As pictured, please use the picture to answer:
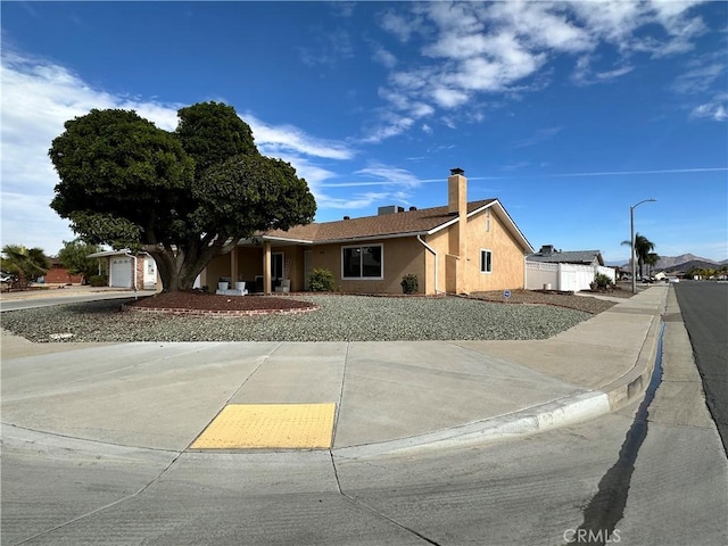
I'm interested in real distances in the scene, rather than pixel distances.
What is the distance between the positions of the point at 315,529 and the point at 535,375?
4621mm

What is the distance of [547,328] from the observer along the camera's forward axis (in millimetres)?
11578

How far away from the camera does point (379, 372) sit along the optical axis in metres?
6.90

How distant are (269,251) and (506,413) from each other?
16978 mm

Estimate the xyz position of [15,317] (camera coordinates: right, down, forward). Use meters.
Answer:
(-10.56, 1.36, 14.02)

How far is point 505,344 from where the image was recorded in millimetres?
9289

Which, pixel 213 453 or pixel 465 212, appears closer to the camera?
pixel 213 453

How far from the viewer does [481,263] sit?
22938 millimetres

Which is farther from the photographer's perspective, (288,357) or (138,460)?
(288,357)

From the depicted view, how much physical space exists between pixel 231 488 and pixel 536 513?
2.28 m

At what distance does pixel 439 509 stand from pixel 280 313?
9514mm

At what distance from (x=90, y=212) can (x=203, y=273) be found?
13.9m

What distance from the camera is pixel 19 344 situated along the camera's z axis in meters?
9.55

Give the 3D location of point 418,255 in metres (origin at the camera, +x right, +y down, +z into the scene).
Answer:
(2.27, -0.74, 19.44)

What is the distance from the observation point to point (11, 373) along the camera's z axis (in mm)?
6945

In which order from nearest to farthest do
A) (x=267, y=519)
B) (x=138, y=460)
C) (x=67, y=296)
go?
(x=267, y=519), (x=138, y=460), (x=67, y=296)

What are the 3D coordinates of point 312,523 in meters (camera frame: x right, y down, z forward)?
(-0.35, 1.70, 3.13)

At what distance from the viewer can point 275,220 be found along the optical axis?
45.1 ft

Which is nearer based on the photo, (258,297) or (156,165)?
(156,165)

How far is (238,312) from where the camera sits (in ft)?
39.9

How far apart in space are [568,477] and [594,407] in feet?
6.70

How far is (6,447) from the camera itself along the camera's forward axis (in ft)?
14.5

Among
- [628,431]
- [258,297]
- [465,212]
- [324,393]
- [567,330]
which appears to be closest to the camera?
[628,431]
